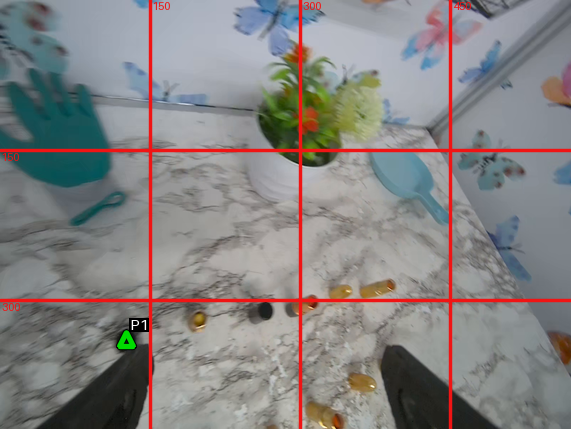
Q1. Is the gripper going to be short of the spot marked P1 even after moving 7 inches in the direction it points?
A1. Nope

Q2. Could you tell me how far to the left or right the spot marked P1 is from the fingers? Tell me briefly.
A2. Something like 5.9 inches to the left.

